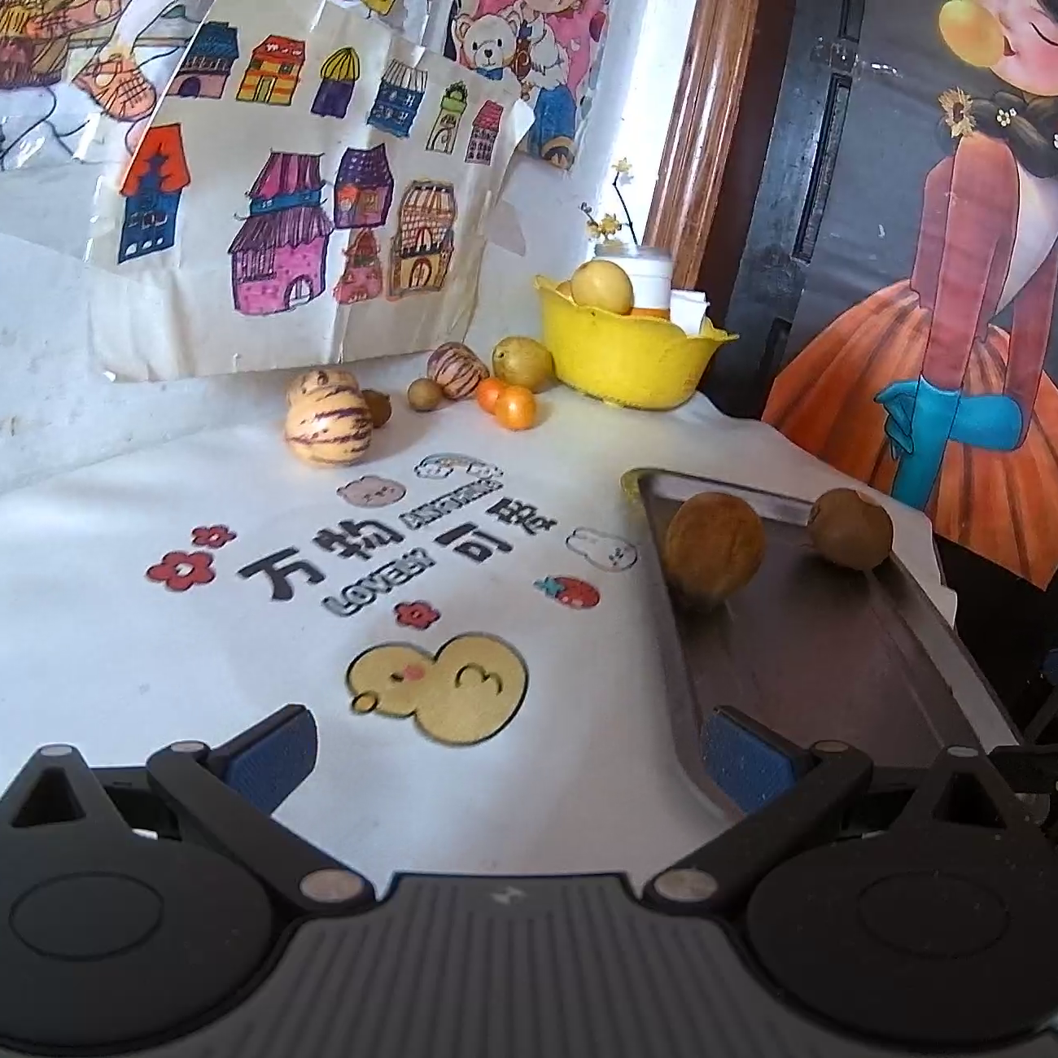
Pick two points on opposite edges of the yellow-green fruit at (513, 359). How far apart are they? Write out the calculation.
True span ~ 6.0 cm
Edge pixels: (492, 353), (553, 370)
Apparent span = sqrt((553 - 492)**2 + (370 - 353)**2) = 63 px
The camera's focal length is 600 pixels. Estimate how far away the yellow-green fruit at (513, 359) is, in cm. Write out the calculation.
Depth = focal length * true span / apparent span = 600 * 6.0 / 63 = 57.1 cm
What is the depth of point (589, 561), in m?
0.32
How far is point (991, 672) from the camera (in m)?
0.81
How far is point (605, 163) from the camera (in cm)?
59.3
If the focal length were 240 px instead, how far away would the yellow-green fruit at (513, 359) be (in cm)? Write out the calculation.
Depth = focal length * true span / apparent span = 240 * 6.0 / 63 = 22.9 cm
